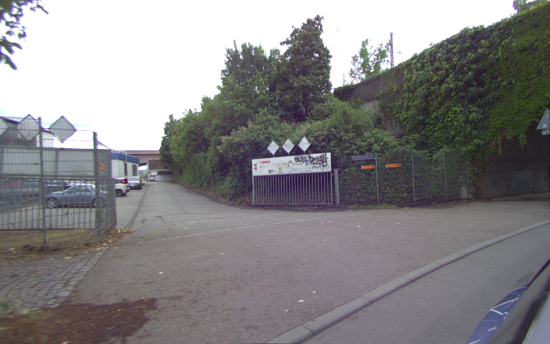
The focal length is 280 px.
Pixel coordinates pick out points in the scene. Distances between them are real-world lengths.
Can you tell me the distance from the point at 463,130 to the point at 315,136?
24.3ft

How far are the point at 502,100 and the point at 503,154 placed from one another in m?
2.77

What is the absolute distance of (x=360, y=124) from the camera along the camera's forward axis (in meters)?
13.8

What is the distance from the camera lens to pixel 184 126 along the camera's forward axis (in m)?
27.7

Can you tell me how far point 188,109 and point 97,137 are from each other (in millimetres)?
28453

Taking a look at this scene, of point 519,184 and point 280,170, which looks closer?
point 280,170

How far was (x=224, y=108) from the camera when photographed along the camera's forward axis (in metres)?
23.8

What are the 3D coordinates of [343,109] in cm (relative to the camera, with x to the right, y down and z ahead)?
(374, -296, 1469)

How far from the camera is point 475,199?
44.1ft

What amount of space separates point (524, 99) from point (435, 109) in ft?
12.0

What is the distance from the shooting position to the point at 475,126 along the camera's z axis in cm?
1375

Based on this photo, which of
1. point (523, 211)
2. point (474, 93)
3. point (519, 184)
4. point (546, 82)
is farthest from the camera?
point (519, 184)

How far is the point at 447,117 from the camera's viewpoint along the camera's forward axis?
14803 millimetres

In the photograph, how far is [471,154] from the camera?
45.3 ft

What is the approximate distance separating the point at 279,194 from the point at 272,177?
1.17 m

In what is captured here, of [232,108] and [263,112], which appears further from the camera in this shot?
[232,108]

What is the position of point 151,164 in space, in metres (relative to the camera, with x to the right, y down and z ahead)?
(-32.92, -0.98, 77.77)

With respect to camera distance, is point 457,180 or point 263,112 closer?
point 457,180

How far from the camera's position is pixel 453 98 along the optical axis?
47.3ft

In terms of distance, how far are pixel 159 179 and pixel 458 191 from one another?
61398mm

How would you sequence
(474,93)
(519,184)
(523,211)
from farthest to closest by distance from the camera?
(519,184) → (474,93) → (523,211)

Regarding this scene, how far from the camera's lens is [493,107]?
1348 cm

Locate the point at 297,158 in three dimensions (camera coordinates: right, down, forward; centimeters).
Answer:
(132, -51, 1423)
